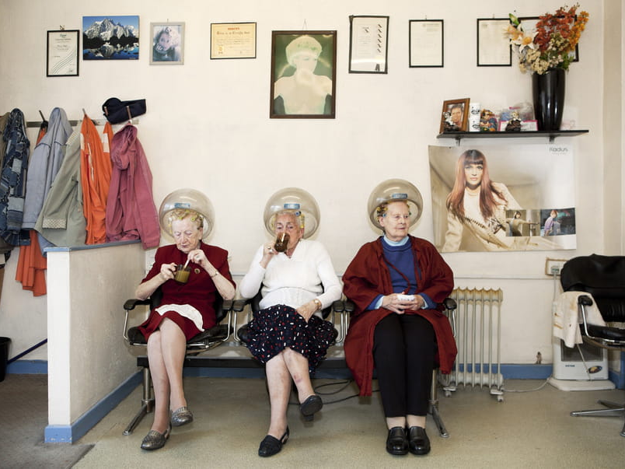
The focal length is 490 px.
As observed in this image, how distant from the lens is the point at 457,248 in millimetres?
3394

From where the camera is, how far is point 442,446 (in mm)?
2388

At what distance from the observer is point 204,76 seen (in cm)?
344

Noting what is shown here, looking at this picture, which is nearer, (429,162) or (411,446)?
(411,446)

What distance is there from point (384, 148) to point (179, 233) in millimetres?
1530

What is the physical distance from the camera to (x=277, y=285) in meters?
2.77

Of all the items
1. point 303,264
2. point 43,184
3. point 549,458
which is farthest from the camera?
point 43,184

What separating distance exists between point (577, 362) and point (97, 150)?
3.48 metres

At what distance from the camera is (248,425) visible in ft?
8.62

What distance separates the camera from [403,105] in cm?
340

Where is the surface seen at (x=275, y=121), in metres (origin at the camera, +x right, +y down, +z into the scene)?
(-0.26, -0.78, 3.42)

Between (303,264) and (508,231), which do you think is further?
(508,231)

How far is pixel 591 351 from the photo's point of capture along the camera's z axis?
10.6ft

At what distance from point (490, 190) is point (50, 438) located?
9.76ft

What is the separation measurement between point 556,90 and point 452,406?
2106mm

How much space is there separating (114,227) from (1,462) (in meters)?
1.50

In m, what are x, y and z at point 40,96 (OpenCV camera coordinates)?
(-1.93, -0.98, 3.50)

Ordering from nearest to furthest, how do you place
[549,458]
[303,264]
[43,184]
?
[549,458] → [303,264] → [43,184]

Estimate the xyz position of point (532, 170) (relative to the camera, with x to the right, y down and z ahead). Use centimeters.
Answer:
(151, -44, 339)

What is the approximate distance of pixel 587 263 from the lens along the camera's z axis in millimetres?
2981

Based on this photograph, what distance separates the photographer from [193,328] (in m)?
2.59

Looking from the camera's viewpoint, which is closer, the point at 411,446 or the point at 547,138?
the point at 411,446

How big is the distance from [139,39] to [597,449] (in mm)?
3670
